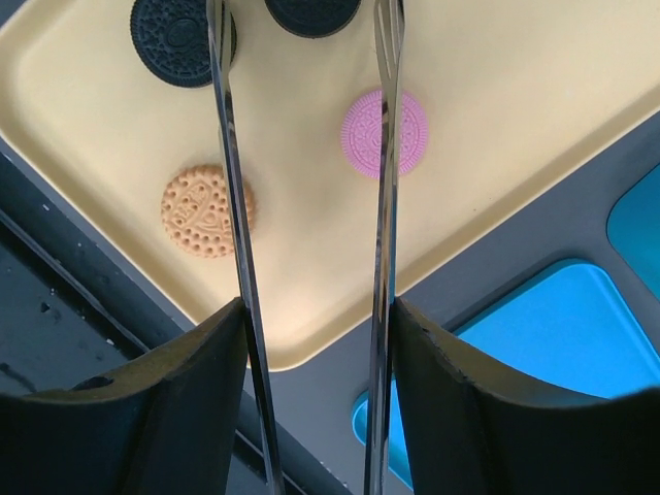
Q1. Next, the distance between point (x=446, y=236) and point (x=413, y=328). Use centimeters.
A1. roughly 12.9 centimeters

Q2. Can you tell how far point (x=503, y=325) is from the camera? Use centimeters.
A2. About 25.3 centimeters from the camera.

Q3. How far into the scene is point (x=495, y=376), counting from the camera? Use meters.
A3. Maybe 0.079 meters.

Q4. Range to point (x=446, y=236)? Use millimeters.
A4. Estimated at 230 millimeters.

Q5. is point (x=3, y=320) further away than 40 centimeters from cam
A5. no

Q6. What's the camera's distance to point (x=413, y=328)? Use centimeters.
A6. Estimated at 11.3 centimeters.

